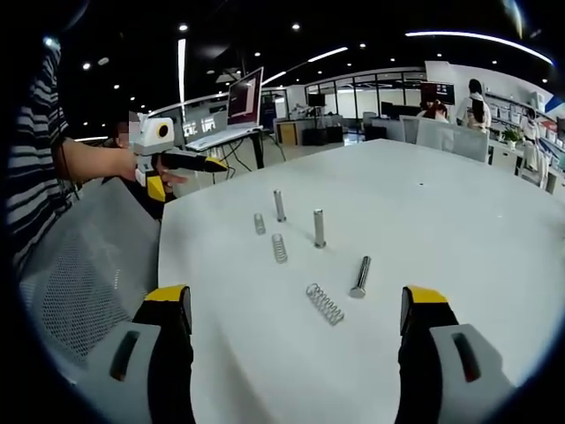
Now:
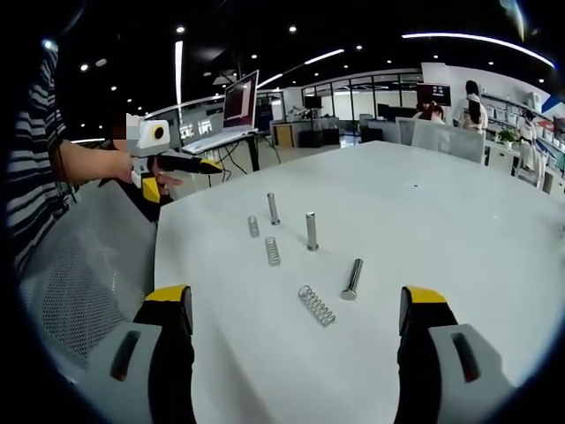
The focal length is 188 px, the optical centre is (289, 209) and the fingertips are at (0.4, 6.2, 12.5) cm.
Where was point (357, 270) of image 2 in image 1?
[365, 268]
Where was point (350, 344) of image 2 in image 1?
[357, 343]
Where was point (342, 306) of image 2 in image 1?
[350, 305]
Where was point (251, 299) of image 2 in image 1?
[257, 298]
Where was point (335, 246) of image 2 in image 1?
[341, 243]
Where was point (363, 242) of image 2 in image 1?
[370, 239]
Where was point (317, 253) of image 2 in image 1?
[324, 250]
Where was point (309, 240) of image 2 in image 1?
[316, 237]
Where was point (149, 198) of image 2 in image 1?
[154, 196]
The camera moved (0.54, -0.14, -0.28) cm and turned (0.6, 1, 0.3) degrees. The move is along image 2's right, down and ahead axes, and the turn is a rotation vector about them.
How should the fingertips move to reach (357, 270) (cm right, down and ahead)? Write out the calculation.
Same point in image 1: (365, 268)
Lens distortion: small
With the camera's turn undone = (365, 268) rotated by (-0.6, -1, -0.3) degrees = (362, 269)
Disparity in x = 362 - 357 = 5 px, too small to triangulate
Depth by eye ≈ 21.0 cm
Right of the camera ≈ 8.3 cm
Down from the camera ≈ 7.5 cm
From the fingertips = (right, down, depth) - fingertips = (8.3, 7.5, 21.0) - (0.4, 6.2, 12.5) = (7.9, 1.3, 8.5) cm
If I closed now, would that point be between the fingertips? no
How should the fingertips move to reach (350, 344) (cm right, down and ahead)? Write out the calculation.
Same point in image 1: (357, 343)
Lens distortion: too large to triangulate
Depth by eye ≈ 13.3 cm
Right of the camera ≈ 5.6 cm
Down from the camera ≈ 12.6 cm
From the fingertips = (right, down, depth) - fingertips = (5.6, 12.6, 13.3) - (0.4, 6.2, 12.5) = (5.2, 6.4, 0.8) cm
If I closed now, would that point be between the fingertips? no
